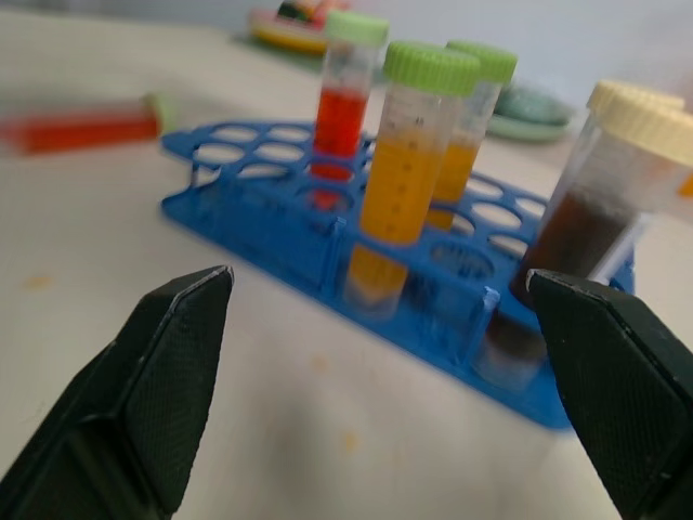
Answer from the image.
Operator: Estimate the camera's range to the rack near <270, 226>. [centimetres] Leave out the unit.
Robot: 20.7
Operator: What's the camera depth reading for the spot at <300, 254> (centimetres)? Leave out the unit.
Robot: 20.4
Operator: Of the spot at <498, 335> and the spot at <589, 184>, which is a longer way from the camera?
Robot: spot at <498, 335>
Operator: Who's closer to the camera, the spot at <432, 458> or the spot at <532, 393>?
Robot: spot at <432, 458>
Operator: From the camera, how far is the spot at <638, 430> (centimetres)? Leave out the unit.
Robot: 6.4
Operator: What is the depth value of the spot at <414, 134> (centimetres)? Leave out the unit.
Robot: 15.8
